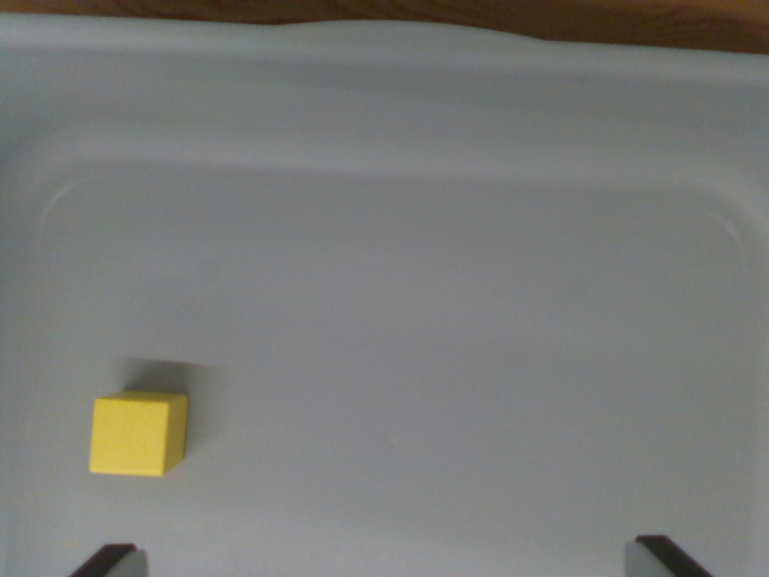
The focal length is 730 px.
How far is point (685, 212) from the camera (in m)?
0.49
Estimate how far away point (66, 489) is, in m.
0.48
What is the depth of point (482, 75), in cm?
48.4
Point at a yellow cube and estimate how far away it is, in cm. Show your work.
Location: (138, 433)
Opposite edges: (92, 430), (185, 436)
Apparent span = sqrt((185 - 92)**2 + (436 - 430)**2) = 93 px
Actual span ~ 5.8 cm
Distance = focal length * actual span / apparent span = 730 * 5.8 / 93 = 45.5 cm
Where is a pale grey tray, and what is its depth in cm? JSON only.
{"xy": [421, 313], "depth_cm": 48.6}
